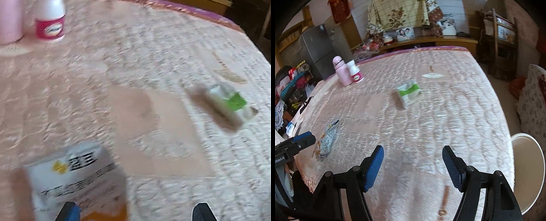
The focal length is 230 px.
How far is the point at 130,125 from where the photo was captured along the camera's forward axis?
0.845 feet

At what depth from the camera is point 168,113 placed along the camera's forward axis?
28.6cm

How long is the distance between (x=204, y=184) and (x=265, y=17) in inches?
54.40

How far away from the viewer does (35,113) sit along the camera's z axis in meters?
0.24

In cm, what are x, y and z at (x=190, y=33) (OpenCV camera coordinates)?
(12.8, -18.7, 51.4)

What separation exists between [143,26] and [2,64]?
29.9cm

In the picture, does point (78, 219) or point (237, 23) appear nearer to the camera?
point (78, 219)

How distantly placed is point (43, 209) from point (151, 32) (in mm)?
400

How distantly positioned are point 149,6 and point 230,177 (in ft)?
1.73

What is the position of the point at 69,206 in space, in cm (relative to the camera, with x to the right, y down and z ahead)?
(-3.3, 4.6, 10.3)

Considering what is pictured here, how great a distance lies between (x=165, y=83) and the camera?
1.095 feet

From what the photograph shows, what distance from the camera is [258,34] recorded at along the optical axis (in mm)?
1249

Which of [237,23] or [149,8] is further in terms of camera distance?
[237,23]

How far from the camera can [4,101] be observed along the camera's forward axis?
24.9cm

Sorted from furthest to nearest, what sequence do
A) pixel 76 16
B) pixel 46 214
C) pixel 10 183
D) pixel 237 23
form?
pixel 237 23 > pixel 76 16 > pixel 10 183 > pixel 46 214

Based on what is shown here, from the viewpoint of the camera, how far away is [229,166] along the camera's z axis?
0.24m

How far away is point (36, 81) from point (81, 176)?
166mm

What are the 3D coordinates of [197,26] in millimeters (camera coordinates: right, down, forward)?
(161, -228, 567)

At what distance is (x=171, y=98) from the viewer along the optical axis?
1.021ft

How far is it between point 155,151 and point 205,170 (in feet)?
0.19

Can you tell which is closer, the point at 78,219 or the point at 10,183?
the point at 78,219

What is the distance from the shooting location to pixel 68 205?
104mm

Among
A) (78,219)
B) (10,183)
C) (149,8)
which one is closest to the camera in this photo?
(78,219)
